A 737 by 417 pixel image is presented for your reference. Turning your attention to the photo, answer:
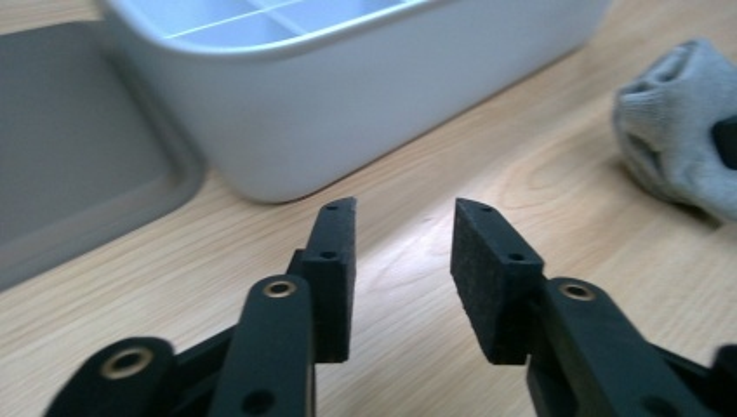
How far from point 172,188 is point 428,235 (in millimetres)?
123

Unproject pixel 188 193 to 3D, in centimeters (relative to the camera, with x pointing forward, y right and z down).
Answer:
(17.9, -8.6, -0.7)

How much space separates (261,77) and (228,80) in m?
0.010

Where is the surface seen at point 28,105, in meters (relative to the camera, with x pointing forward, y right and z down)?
(0.219, -0.198, -0.061)

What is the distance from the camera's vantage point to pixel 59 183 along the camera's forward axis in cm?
17.9

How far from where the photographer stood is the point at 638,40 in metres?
0.292

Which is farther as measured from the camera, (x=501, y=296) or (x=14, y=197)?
(x=14, y=197)

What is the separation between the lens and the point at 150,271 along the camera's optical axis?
0.152 m

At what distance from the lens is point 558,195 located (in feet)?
0.601

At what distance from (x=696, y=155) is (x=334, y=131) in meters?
0.154

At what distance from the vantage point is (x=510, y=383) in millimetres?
127

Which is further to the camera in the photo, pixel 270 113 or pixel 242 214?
pixel 242 214

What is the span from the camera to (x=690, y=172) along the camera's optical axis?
0.162 metres

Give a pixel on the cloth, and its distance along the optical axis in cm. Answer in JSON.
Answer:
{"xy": [678, 131], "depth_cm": 15.3}

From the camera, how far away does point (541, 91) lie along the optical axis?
0.796ft

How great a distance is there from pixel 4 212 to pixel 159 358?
0.174 metres

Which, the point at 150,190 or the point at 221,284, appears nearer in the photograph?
the point at 221,284

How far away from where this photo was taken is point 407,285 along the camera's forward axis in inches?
5.92
